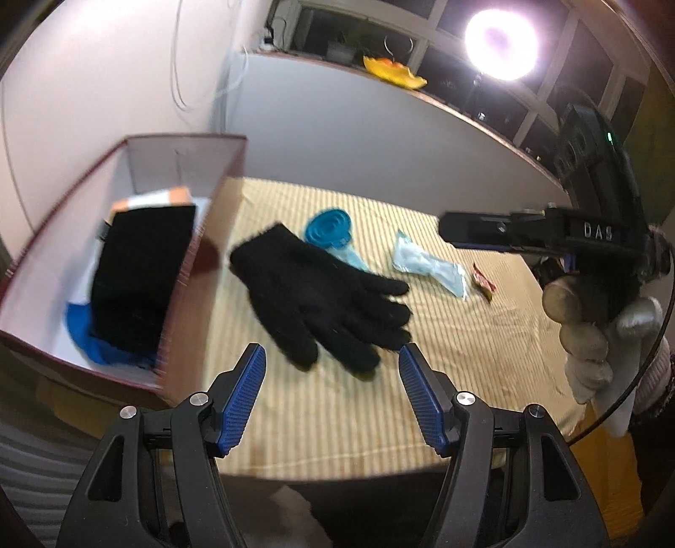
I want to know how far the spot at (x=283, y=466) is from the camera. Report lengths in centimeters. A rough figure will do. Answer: That's 16 centimeters.
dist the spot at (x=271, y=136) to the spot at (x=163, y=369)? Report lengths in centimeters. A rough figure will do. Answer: Close to 71 centimeters.
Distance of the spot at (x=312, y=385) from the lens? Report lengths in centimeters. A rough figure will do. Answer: 21 centimeters from the camera.
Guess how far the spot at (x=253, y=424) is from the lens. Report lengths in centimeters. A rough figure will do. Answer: 18 centimeters.
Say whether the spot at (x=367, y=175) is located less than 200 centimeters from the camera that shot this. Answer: Yes
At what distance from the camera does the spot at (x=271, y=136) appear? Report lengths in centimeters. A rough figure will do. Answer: 64 centimeters from the camera.
